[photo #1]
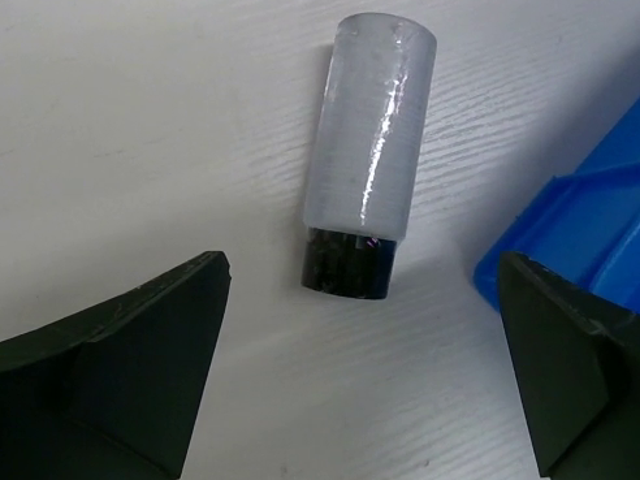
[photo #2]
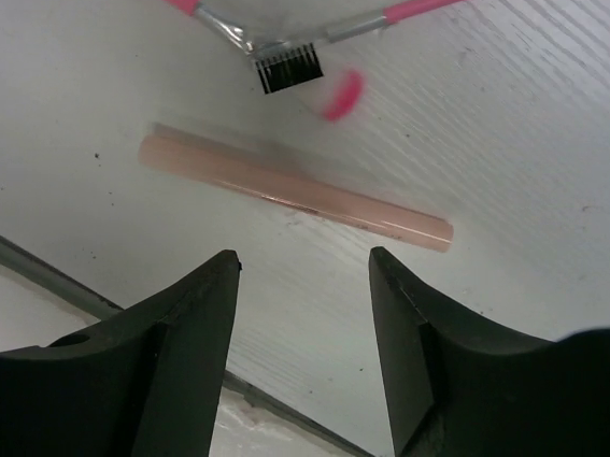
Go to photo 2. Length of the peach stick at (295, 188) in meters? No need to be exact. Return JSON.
{"estimate_m": 0.14}
